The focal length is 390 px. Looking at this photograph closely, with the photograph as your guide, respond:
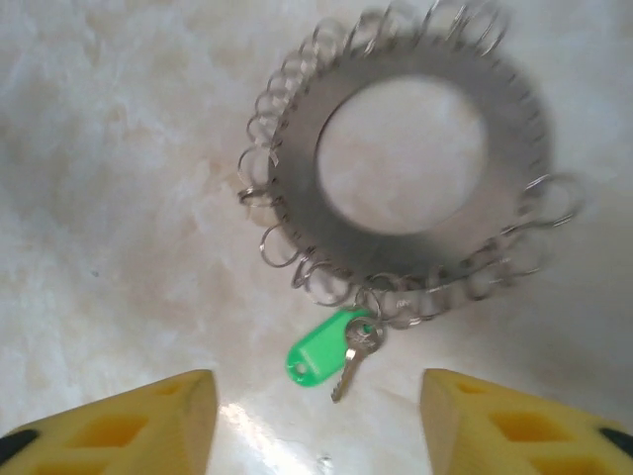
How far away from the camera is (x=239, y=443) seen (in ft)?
0.64

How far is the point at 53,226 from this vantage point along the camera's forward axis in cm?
26.3

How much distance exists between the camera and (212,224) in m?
0.23

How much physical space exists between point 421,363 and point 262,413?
82 millimetres

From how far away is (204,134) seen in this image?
24.0cm

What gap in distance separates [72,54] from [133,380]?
0.25m

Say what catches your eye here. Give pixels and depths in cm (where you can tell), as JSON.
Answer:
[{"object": "key", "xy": [353, 364], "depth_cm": 18.5}, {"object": "keyring", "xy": [406, 254]}]

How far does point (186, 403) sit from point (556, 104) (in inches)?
7.84

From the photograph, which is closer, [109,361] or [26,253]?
[109,361]

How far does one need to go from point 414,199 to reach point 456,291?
0.05 meters

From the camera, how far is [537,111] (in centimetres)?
18.3

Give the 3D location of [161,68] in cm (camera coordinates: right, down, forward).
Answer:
(-10.6, -11.8, 26.3)

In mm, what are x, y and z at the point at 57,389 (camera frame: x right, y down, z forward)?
(-157, 90, 234)

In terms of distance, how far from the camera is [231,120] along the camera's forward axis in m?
0.24

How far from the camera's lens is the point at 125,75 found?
27.2cm

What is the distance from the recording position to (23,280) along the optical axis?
0.26m

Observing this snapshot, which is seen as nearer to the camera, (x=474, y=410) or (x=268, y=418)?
(x=474, y=410)

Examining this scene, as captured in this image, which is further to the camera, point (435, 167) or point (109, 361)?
point (109, 361)
